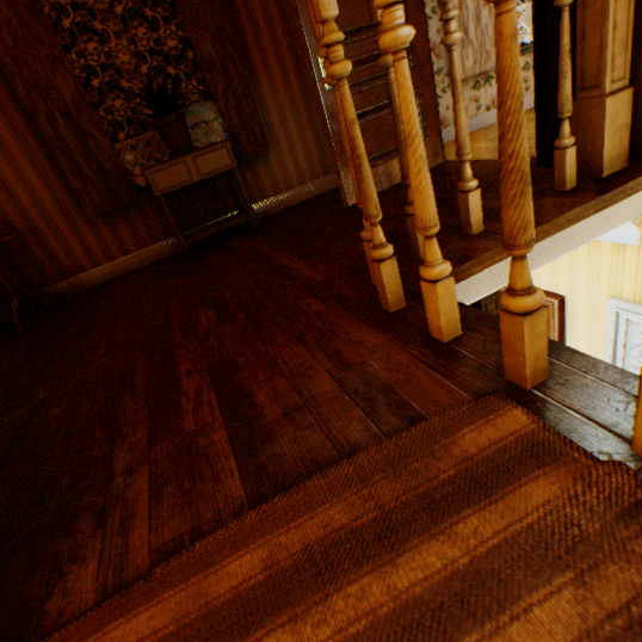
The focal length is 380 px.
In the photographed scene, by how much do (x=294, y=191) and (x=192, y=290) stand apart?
2171 millimetres

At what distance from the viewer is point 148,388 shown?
171 cm

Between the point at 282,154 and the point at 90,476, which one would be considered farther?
the point at 282,154

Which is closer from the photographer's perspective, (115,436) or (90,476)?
(90,476)

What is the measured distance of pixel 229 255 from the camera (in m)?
3.32

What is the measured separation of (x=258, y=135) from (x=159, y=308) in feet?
7.59

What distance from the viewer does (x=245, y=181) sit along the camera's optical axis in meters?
4.17

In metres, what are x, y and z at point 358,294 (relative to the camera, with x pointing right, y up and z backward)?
(0.18, 0.13, -1.92)

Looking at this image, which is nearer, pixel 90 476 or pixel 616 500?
pixel 616 500

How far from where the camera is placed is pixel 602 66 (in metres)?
2.07

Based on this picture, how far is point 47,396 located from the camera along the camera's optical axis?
1.94 m

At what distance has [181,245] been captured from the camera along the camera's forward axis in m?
3.54

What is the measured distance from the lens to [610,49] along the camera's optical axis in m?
2.03

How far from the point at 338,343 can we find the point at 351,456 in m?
0.62

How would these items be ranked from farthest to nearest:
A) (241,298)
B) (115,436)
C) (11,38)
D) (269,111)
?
1. (269,111)
2. (11,38)
3. (241,298)
4. (115,436)

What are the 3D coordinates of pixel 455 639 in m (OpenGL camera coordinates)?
(0.22, -0.52, -0.63)

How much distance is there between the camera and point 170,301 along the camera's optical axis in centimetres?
272

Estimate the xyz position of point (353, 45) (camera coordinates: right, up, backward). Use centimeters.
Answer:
(26, 227, -318)

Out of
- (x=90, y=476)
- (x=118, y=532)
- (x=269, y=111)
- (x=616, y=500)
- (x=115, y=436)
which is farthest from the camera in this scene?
(x=269, y=111)

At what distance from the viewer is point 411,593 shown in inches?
27.5

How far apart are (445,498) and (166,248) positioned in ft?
12.9

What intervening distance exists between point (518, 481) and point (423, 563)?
273 mm

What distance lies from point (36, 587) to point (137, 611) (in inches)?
15.0
